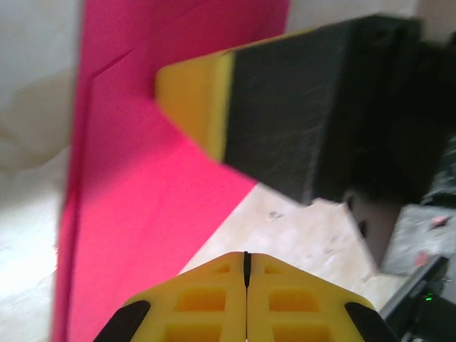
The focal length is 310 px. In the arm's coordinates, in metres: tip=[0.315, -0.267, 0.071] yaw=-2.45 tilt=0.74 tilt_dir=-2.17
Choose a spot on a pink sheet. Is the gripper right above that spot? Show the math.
Pink sheet: pixel (149, 199)
Going straight down, the gripper lands at: (160, 207)
Offset right in the image ~ -0.006 m
Offset up in the image ~ 0.006 m
Image right, in the arm's axes = (cos(yaw), sin(yaw)) = (cos(-2.45), sin(-2.45)) = (-0.770, -0.638)
Image up, in the arm's axes = (-sin(yaw), cos(yaw)) = (0.638, -0.770)
Move = offset right * image right + offset up * image up = -0.006 * (-0.770, -0.638) + 0.006 * (0.638, -0.770) = (0.008, -0.001) m
Target = tip + move = (0.315, -0.267) + (0.008, -0.001) = (0.323, -0.268) m
Length of the move = sqrt(0.008**2 + (-0.001)**2) = 0.008 m
Lined up (within 0.02 m)? 0.008 < 0.02, so yes
